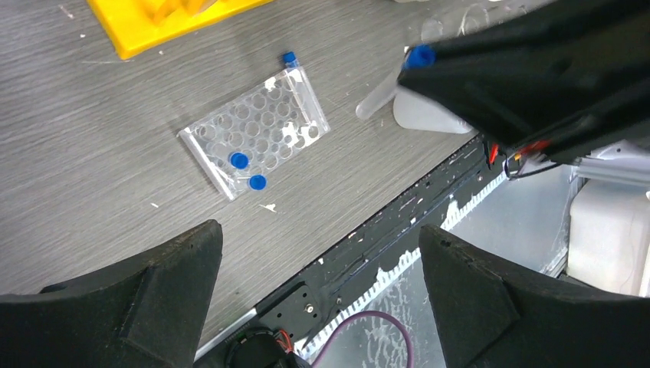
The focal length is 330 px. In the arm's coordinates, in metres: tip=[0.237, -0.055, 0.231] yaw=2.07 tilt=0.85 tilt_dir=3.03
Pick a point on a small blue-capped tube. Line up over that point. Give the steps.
Small blue-capped tube: at (290, 60)
Going straight down, the gripper lands at: (203, 166)
Offset right in the picture ~ 0.095 m
Offset up in the picture ~ 0.104 m
Picture right, in the arm's axes = (cos(yaw), sin(yaw)) = (cos(2.07), sin(2.07)) = (-0.479, 0.878)
Picture up, in the arm's axes = (-sin(yaw), cos(yaw)) = (-0.878, -0.479)
Move = offset right * picture right + offset up * picture up = 0.095 * (-0.479, 0.878) + 0.104 * (-0.878, -0.479) = (-0.137, 0.034) m
Goal = tip + move = (0.237, -0.055) + (-0.137, 0.034) = (0.100, -0.021) m
Length of the move = sqrt((-0.137)**2 + 0.034**2) = 0.141 m
Lined up before moving (within 0.02 m)? 0.141 >= 0.02, so no
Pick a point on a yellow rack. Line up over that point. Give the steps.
Yellow rack: at (142, 23)
Going straight down, the gripper lands at: (203, 166)
Offset right in the picture ~ -0.042 m
Offset up in the picture ~ 0.122 m
Picture right, in the arm's axes = (cos(yaw), sin(yaw)) = (cos(2.07), sin(2.07)) = (-0.479, 0.878)
Picture up, in the arm's axes = (-sin(yaw), cos(yaw)) = (-0.878, -0.479)
Move = offset right * picture right + offset up * picture up = -0.042 * (-0.479, 0.878) + 0.122 * (-0.878, -0.479) = (-0.087, -0.095) m
Goal = tip + move = (0.237, -0.055) + (-0.087, -0.095) = (0.150, -0.150) m
Length of the move = sqrt((-0.087)**2 + (-0.095)**2) = 0.129 m
Lined up before moving (within 0.02 m)? 0.129 >= 0.02, so no
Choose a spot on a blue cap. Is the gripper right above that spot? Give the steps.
Blue cap: at (258, 180)
Going straight down, the gripper lands at: (203, 166)
Offset right in the picture ~ 0.027 m
Offset up in the picture ~ -0.005 m
Picture right, in the arm's axes = (cos(yaw), sin(yaw)) = (cos(2.07), sin(2.07)) = (-0.479, 0.878)
Picture up, in the arm's axes = (-sin(yaw), cos(yaw)) = (-0.878, -0.479)
Move = offset right * picture right + offset up * picture up = 0.027 * (-0.479, 0.878) + (-0.005) * (-0.878, -0.479) = (-0.009, 0.026) m
Goal = tip + move = (0.237, -0.055) + (-0.009, 0.026) = (0.228, -0.029) m
Length of the move = sqrt((-0.009)**2 + 0.026**2) = 0.028 m
Lined up (within 0.02 m)? 0.028 >= 0.02, so no
